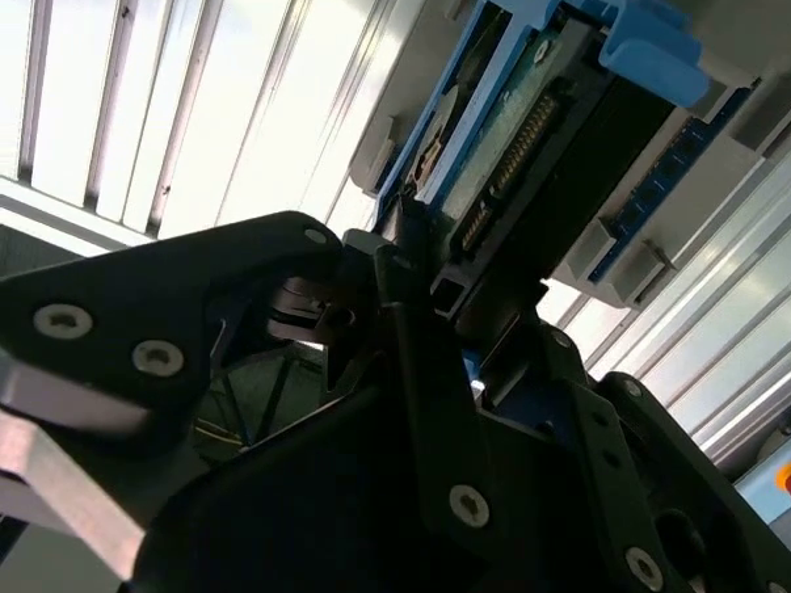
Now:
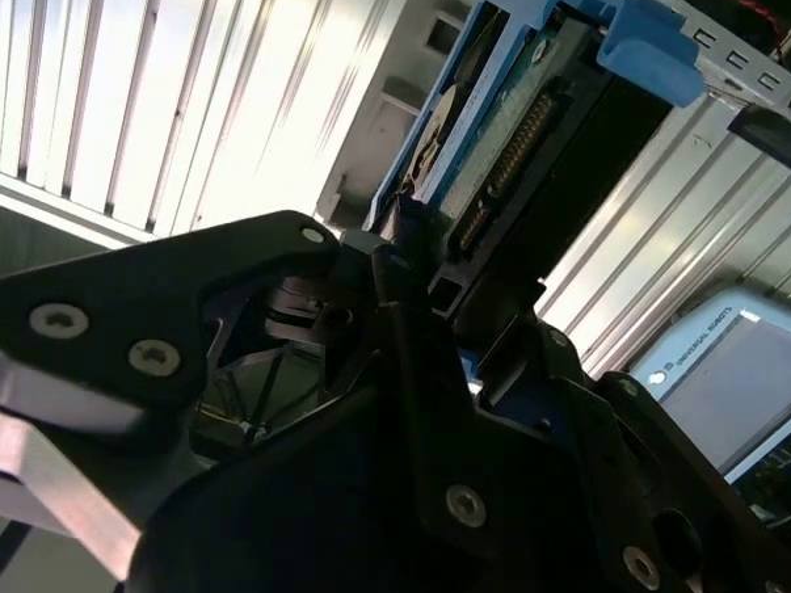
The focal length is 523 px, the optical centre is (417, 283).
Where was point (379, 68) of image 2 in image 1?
out of view
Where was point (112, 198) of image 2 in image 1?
[29, 156]
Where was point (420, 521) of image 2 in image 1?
on the gripper
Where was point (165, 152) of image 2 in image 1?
[109, 79]
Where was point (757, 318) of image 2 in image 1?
out of view
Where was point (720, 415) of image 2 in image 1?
out of view
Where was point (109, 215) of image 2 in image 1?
[27, 184]
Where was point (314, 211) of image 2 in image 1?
[344, 179]
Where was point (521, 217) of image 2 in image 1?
moved
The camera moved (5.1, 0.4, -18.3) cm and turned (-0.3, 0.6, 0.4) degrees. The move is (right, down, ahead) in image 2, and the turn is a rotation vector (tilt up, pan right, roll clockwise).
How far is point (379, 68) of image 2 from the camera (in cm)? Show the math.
In image 1: out of view, so can't triangulate
Depth ≈ 42.6 cm
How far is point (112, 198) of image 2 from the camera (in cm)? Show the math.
In image 1: (29, 156)
Lens distortion: small
Without the rotation = (29, 156) rotated by (0.3, -0.6, -0.4) degrees = (19, 155)
Shift in x = 19 - 112 = -93 px
Pixels from centre = 19 - 417 = -398 px
Depth = (focal length · move right - pixels from centre · move ahead) / shift = (523 · 5.1 - (-398) · (-18.3)) / (-93) = (2667.3 - 7283.4) / (-93) = -4616.1 / (-93) = 49.6 cm
